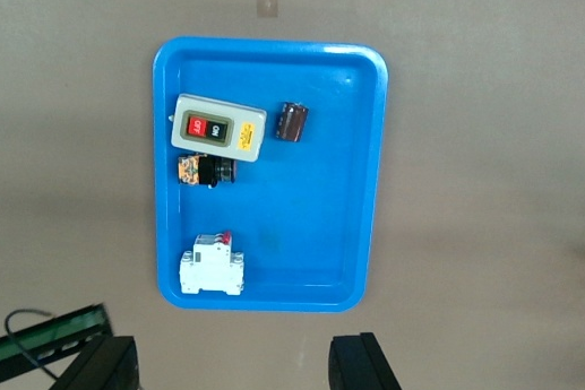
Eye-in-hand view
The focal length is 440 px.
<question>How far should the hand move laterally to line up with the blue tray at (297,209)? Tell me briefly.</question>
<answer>Looks like 5.5 centimetres to the right.</answer>
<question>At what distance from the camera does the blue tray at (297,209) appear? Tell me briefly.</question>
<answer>Looks like 56.0 centimetres.</answer>
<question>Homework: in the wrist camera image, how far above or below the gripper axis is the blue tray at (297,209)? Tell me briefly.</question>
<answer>The blue tray at (297,209) is 0.6 centimetres up.</answer>
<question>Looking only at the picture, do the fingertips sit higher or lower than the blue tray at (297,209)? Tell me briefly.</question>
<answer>The fingertips are lower in the picture.</answer>
